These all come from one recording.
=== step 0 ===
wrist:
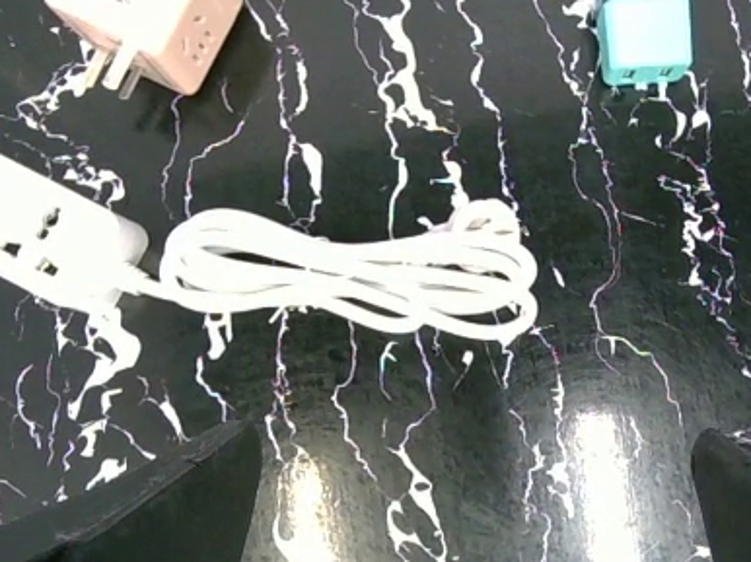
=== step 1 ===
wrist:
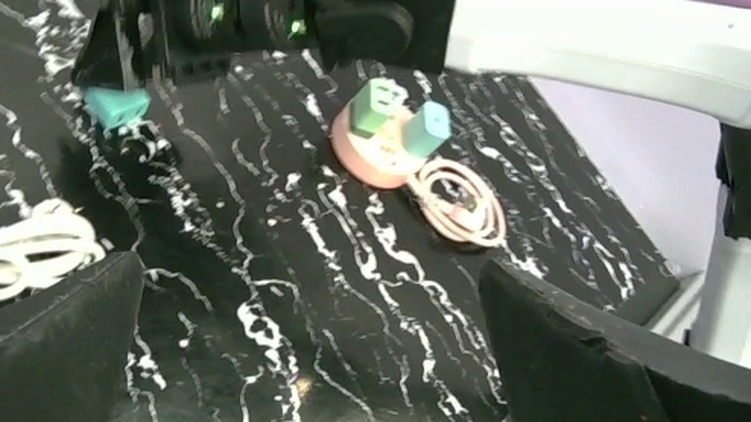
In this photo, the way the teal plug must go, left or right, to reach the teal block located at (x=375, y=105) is right.
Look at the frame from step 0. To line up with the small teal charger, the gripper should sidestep right.
